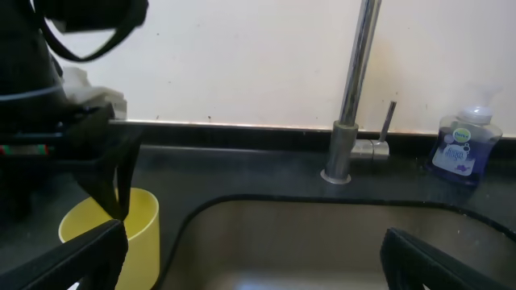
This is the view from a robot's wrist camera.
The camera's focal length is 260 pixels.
1. In the camera view, is neither 'the gripper is right of the faucet' nor 'the faucet is left of the gripper' false?
A. yes B. no
B
2. To shift a digital zoom from framing the yellow cup to framing the faucet, which horizontal direction must the view pan in the image, left or right?
A. right B. left
A
3. Mirror this picture across its horizontal midline: is the yellow cup now right or left of centre?
A. left B. right
A
